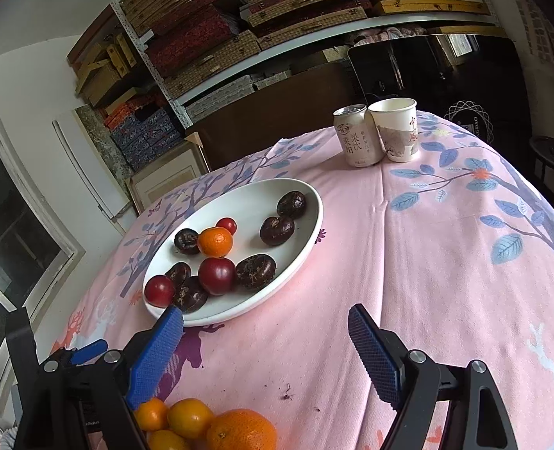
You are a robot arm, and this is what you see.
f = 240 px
Q1. the spot at pixel (450, 359) vs the spot at pixel (117, 133), which is further away
Reply in plain English.
A1. Of the spot at pixel (450, 359) and the spot at pixel (117, 133), the one sitting further away is the spot at pixel (117, 133).

Q2. Please identify which of the spot at pixel (466, 270) and the spot at pixel (238, 229) is nearest the camera. Reply in plain English.
A2. Weighing the spot at pixel (466, 270) against the spot at pixel (238, 229) for camera distance, the nearer is the spot at pixel (466, 270).

Q3. What's the camera depth reading for the spot at pixel (305, 394)? Reply in plain English.
A3. The spot at pixel (305, 394) is at a depth of 13.9 cm.

Q4. Can you estimate how far the spot at pixel (117, 133) is from the spot at pixel (450, 340)? Reply in plain English.
A4. The spot at pixel (117, 133) lies at a distance from the spot at pixel (450, 340) of about 184.5 cm.

